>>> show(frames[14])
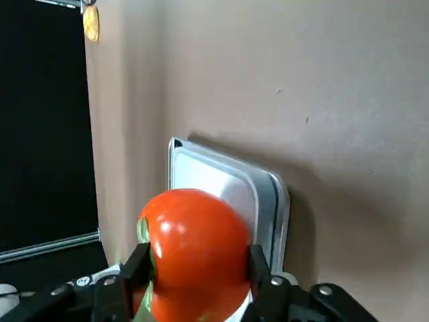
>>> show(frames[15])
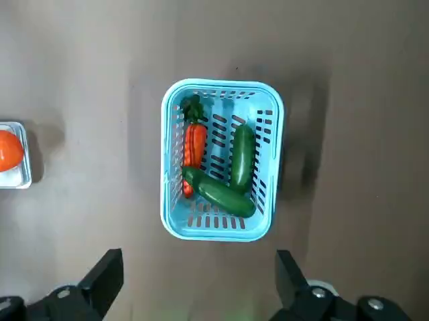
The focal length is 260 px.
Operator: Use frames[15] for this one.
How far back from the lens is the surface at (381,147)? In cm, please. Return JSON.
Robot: {"answer_cm": 59}
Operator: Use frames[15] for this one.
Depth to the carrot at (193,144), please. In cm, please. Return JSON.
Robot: {"answer_cm": 54}
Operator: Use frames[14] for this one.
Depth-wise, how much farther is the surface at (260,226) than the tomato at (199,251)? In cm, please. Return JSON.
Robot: {"answer_cm": 4}
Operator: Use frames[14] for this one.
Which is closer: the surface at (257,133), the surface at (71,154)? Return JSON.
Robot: {"answer": "surface at (257,133)"}
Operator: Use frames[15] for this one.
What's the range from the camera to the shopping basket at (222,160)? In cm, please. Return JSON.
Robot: {"answer_cm": 58}
